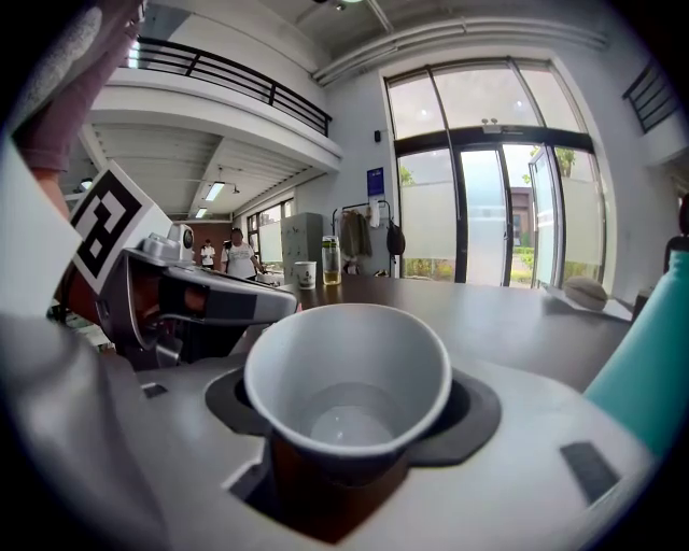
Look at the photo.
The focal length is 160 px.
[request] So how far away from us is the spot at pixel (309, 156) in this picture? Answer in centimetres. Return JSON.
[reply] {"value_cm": 222.7}
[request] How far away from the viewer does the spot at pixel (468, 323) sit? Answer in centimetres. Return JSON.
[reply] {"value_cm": 24.1}
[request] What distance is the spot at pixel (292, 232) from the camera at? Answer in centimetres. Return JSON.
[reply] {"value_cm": 321.1}
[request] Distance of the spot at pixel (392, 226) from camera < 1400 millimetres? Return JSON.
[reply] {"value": false}
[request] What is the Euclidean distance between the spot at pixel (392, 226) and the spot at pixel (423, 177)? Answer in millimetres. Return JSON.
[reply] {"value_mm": 1108}
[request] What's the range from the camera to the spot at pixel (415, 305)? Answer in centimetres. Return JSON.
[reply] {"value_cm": 35.1}
